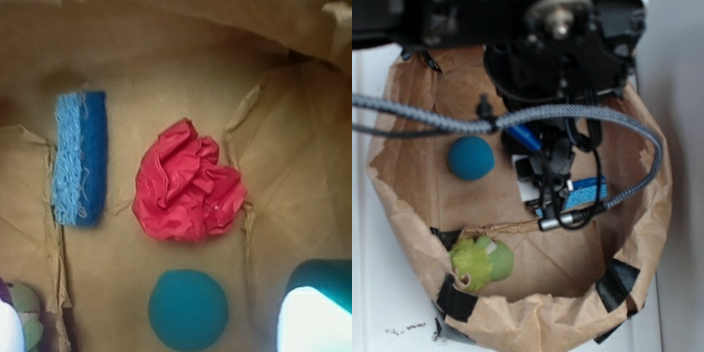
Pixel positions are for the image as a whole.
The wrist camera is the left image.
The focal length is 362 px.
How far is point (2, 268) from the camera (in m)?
0.205
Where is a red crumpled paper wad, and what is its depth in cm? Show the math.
Location: (189, 184)
Edge pixels: (143, 157), (229, 226)
Apparent size = sqrt((229 - 143)^2 + (226 - 157)^2) = 110 px
True size: about 5.4 cm
Distance = focal length * true size / apparent size = 362 * 5.4 / 110 = 17.8 cm
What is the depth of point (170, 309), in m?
0.175
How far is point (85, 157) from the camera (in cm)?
18.1
